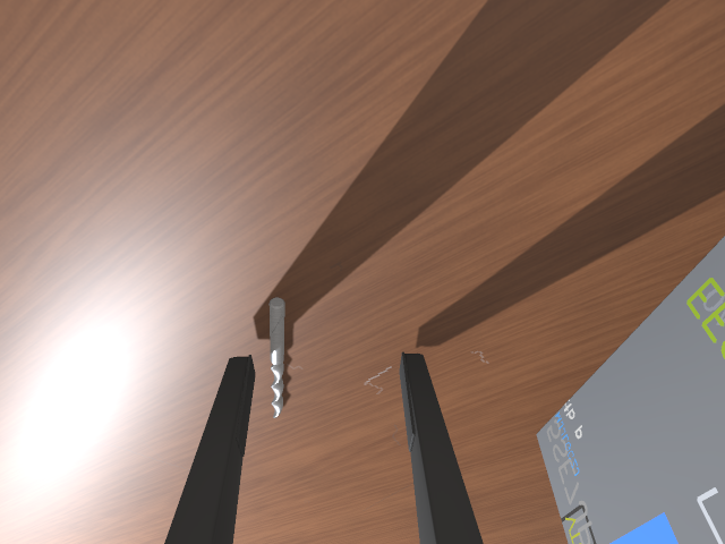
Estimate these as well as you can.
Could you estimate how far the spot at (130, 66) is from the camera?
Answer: 3.4 inches
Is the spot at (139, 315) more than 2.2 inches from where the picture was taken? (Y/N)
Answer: Y
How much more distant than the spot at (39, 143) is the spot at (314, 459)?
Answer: 3.9 inches
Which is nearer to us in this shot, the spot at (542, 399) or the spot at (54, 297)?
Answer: the spot at (54, 297)
